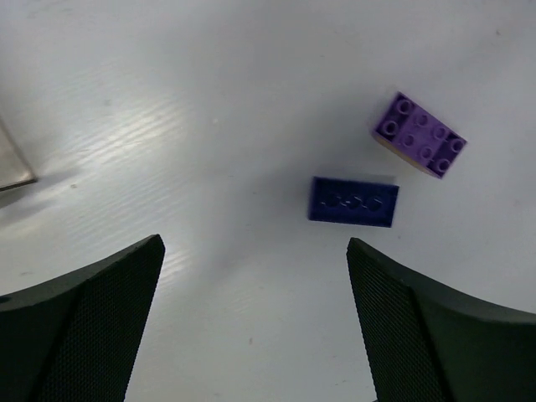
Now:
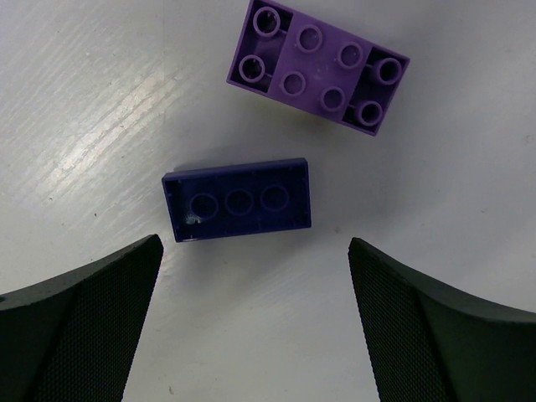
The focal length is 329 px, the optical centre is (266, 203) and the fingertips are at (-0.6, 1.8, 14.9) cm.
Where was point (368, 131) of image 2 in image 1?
[438, 175]
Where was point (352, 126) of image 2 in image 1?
[430, 171]
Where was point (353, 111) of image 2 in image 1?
[432, 163]
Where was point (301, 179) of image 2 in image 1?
[393, 196]
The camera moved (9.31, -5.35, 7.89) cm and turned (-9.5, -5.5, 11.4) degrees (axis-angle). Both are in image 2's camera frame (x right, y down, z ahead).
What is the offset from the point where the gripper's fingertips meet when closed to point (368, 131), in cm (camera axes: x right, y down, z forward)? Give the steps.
Match in image 1: (438, 175)
Lens distortion: small
Without the rotation = (438, 175) rotated by (9.5, 5.5, -11.4) degrees = (472, 75)
Parallax in x = 472 − 368 = 104 px
Pixels from centre = 472 − 266 = 206 px
Depth = (focal length × move right − pixels from centre × move ahead) ÷ parallax = (329 × 9.31 − 206 × 7.89) ÷ 104 = (3062.99 − 1625.34) ÷ 104 = 1437.65 ÷ 104 = 13.8 cm
Right of the camera = (x − centre x) × depth ÷ focal length = (368 − 266) × 13.8 ÷ 329 = 4.3 cm
Down from the camera = (y − centre y) × depth ÷ focal length = (131 − 203) × 13.8 ÷ 329 = -3.0 cm
From the fingertips = (right, down, depth) − fingertips = (4.3, -3.0, 13.8) − (-0.6, 1.8, 14.9) = (4.9, -4.8, -1.1) cm
Would closing now pinch that exact spot? no
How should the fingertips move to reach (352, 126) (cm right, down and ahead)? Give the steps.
Match in image 1: (430, 171)
Lens distortion: small
Without the rotation = (430, 171) rotated by (9.5, 5.5, -11.4) degrees = (463, 73)
Parallax in x = 463 − 352 = 111 px
Pixels from centre = 463 − 266 = 197 px
Depth = (focal length × move right − pixels from centre × move ahead) ÷ parallax = (329 × 9.31 − 197 × 7.89) ÷ 111 = (3062.99 − 1554.33) ÷ 111 = 1508.66 ÷ 111 = 13.6 cm
Right of the camera = (x − centre x) × depth ÷ focal length = (352 − 266) × 13.6 ÷ 329 = 3.6 cm
Down from the camera = (y − centre y) × depth ÷ focal length = (126 − 203) × 13.6 ÷ 329 = -3.2 cm
From the fingertips = (right, down, depth) − fingertips = (3.6, -3.2, 13.6) − (-0.6, 1.8, 14.9) = (4.2, -5.0, -1.3) cm
Would closing now pinch that exact spot? no
